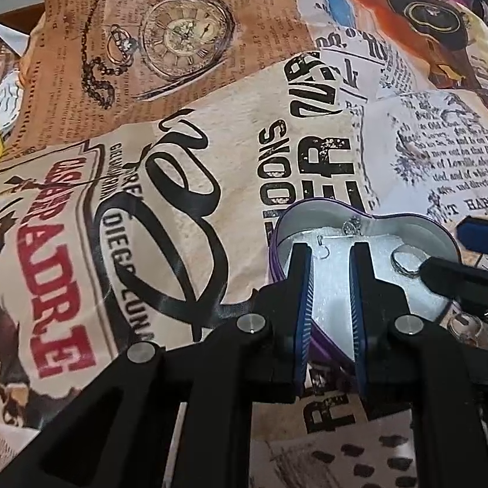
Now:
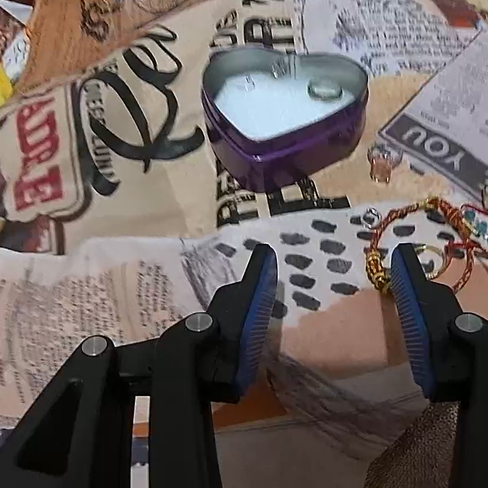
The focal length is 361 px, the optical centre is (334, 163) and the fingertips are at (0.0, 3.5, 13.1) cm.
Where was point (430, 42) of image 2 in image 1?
out of view
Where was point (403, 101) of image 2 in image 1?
[478, 254]
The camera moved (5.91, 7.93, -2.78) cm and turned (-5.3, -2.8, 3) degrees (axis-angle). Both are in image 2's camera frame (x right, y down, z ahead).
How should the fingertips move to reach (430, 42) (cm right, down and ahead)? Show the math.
Same point in image 1: out of view, so can't triangulate
Depth by eye ≈ 30.6 cm
Right of the camera ≈ 8.7 cm
Down from the camera ≈ -11.0 cm
Offset = (right, down, depth) - fingertips = (8.7, -11.0, 30.6) - (0.0, 3.5, 13.1) = (8.7, -14.5, 17.5) cm
Would the fingertips close on that exact spot? no
